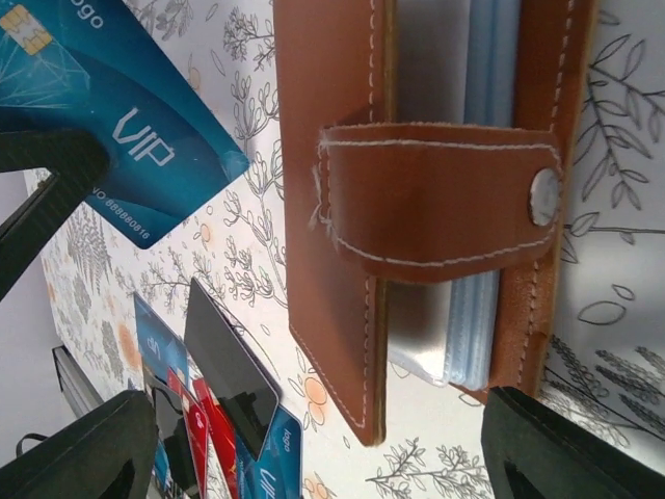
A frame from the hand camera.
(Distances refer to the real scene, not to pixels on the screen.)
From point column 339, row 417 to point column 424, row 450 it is 0.04 metres.
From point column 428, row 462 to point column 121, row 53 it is 0.16 metres.
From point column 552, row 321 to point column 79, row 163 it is 0.14 metres.
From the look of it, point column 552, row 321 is 0.10 metres from the camera.
